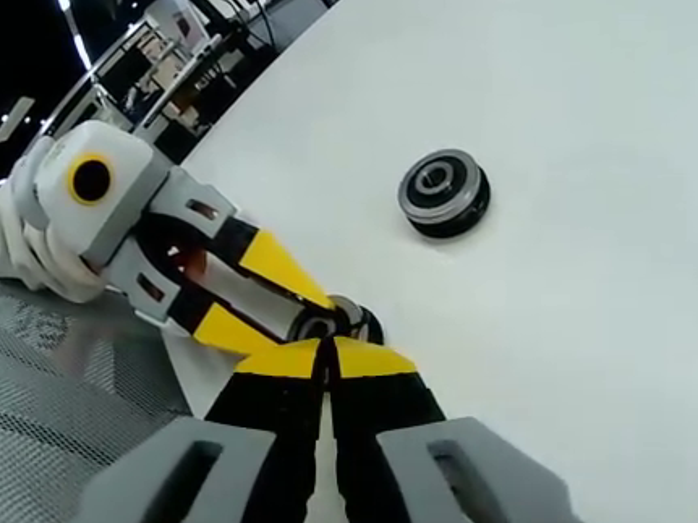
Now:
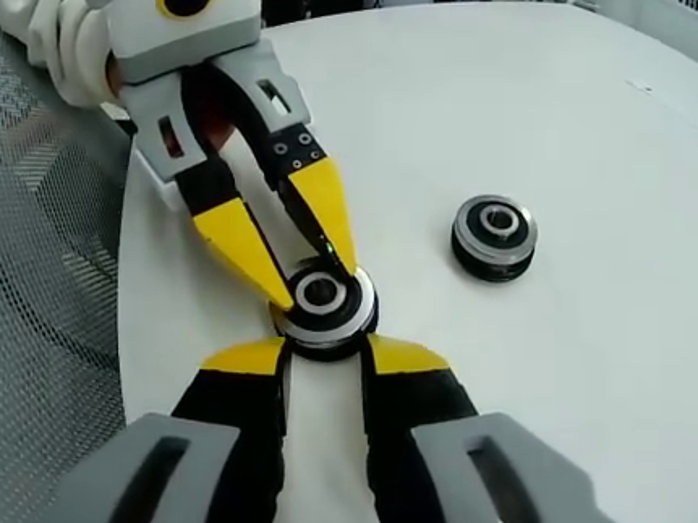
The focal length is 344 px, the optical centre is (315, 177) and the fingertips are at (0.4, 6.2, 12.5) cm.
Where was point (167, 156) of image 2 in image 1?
[155, 302]
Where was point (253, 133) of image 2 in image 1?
[207, 246]
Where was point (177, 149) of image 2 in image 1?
[159, 293]
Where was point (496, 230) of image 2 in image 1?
[436, 189]
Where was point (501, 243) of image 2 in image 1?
[448, 195]
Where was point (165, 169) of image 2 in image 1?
[159, 312]
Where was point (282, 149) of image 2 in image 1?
[225, 247]
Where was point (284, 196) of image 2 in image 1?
[254, 279]
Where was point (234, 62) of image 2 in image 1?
[162, 201]
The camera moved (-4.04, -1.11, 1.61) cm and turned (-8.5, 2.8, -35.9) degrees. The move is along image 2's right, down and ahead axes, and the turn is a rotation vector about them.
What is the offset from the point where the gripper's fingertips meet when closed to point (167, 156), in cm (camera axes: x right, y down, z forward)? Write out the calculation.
In image 1: (155, 302)
Lens distortion: too large to triangulate
Depth by eye ≈ 13.6 cm
Right of the camera ≈ -6.3 cm
Down from the camera ≈ -0.9 cm
From the fingertips = (right, down, depth) − fingertips = (-6.3, -0.9, 13.6) − (0.4, 6.2, 12.5) = (-6.7, -7.1, 1.1) cm
Is that point where the fingertips would close? no
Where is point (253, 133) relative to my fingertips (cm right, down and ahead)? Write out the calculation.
In image 1: (207, 246)
Lens distortion: too large to triangulate
Depth by eye ≈ 15.5 cm
Right of the camera = (x − centre x) × depth / focal length = (253 − 315) × 15.5 / 344 = -2.8 cm
Down from the camera = (y − centre y) × depth / focal length = (133 − 177) × 15.5 / 344 = -2.0 cm
From the fingertips = (right, down, depth) − fingertips = (-2.8, -2.0, 15.5) − (0.4, 6.2, 12.5) = (-3.2, -8.2, 3.0) cm
Is that point where the fingertips would close? no
